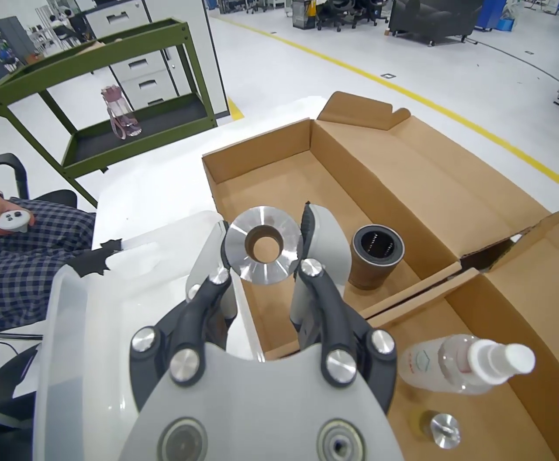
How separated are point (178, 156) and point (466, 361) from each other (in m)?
0.564

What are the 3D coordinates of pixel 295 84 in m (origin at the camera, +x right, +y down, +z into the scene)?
(0.264, -1.402, 2.060)

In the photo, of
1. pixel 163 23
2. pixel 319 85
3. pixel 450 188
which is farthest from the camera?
pixel 319 85

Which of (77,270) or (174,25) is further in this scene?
(174,25)

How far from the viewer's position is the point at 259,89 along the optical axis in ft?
6.845

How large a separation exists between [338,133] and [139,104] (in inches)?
78.63

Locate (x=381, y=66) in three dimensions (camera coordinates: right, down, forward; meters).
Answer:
(1.200, -1.683, 2.116)

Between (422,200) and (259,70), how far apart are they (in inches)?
111.34

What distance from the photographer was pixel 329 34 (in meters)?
3.031

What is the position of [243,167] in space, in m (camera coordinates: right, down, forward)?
(-0.052, -0.107, 0.403)

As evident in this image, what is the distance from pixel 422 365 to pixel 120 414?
31.9 cm

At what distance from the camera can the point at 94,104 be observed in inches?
94.50

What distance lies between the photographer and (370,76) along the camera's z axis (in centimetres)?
200.3

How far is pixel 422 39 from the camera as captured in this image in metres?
2.574

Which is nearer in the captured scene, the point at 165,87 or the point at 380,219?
the point at 380,219

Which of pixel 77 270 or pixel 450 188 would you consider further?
pixel 450 188

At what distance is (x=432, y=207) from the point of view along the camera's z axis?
0.806 feet

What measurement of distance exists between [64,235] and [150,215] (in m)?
0.337

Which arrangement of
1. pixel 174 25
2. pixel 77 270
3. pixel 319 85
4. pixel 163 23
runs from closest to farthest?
pixel 77 270
pixel 174 25
pixel 163 23
pixel 319 85

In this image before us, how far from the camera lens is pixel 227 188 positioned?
1.309 feet

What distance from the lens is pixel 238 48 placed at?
3.103 m

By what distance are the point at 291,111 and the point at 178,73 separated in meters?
1.680

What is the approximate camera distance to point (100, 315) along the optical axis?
0.290m
